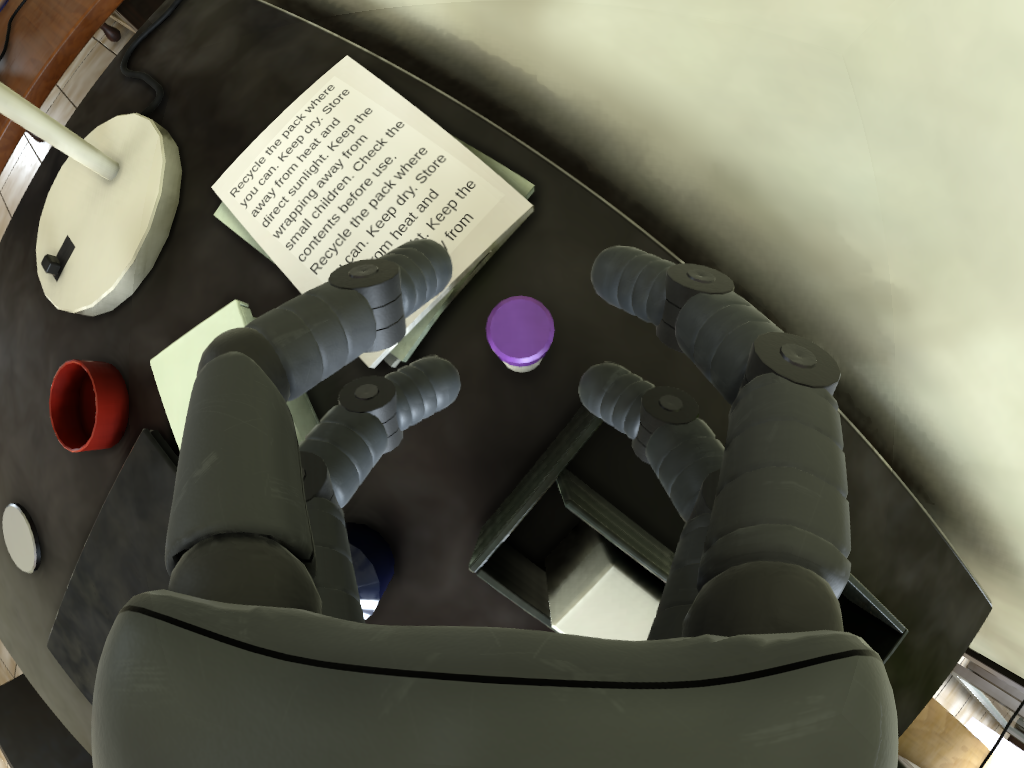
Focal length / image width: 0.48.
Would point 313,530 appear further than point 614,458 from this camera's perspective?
No

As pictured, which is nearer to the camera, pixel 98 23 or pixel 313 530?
pixel 313 530

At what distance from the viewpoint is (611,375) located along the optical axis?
13.6 centimetres

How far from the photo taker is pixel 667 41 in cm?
15.0

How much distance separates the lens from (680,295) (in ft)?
0.329

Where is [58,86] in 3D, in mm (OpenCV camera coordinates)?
(-1839, -1206, 1088)

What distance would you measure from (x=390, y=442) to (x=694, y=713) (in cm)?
11.3

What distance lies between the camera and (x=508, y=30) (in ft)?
0.678

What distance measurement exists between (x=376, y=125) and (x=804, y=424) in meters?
0.246

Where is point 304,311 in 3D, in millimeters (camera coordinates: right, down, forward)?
(-40, -14, 87)

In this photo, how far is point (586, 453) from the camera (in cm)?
24.1

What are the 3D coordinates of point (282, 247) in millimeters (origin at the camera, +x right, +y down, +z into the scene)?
(-119, -71, 227)

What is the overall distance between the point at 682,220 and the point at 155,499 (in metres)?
0.363

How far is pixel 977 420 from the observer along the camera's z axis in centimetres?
17.6

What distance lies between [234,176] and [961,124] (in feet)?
1.067

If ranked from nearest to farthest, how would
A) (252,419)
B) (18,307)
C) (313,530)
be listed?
(252,419) → (313,530) → (18,307)

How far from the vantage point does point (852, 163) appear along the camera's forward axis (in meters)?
0.135

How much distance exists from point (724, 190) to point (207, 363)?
0.231 meters

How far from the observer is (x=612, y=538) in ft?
0.474

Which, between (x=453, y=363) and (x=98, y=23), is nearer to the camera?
(x=453, y=363)

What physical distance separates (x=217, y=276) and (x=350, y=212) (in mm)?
102

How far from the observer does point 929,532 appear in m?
0.236

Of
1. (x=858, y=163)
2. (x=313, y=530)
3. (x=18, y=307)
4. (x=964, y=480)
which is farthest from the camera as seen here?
(x=18, y=307)
